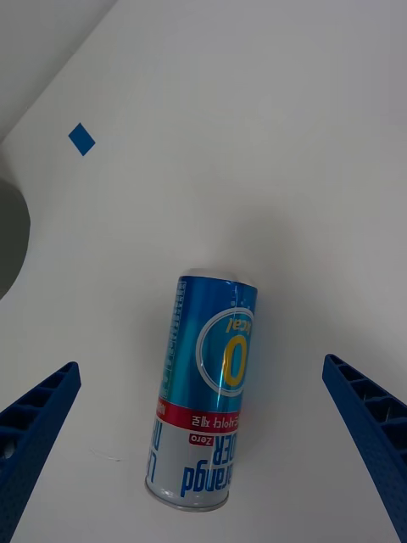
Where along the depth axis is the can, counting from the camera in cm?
18.8
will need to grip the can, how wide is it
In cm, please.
4.9
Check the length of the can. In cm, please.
12.8
